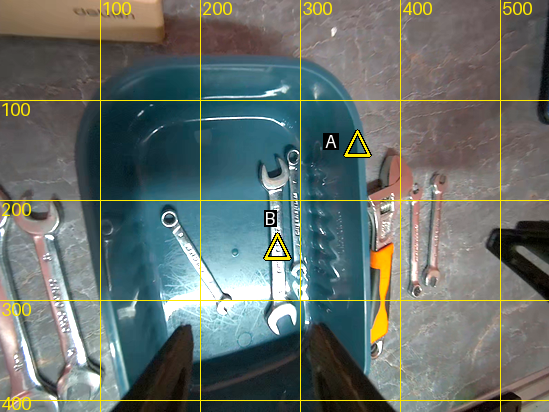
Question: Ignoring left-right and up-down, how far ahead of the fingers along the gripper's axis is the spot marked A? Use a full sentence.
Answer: In the pointing direction, the distance still to close between the jaws and the spot marked A is 0.089m.

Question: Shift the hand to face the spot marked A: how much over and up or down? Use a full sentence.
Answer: Pointing the fingers straight at the spot marked A calls for a shift of 0.069m right and 0.053m up.

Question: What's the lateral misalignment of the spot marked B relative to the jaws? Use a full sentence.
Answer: The left/right displacement of the spot marked B relative to the tool tip is 0.023m right.

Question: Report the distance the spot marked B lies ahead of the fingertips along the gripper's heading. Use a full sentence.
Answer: In the gripper's forward direction, the gap from the tips to the spot marked B measures 0.107m.

